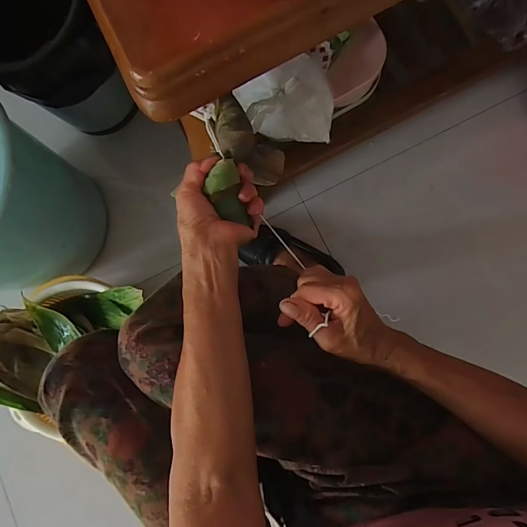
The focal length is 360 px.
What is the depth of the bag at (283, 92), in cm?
55.3
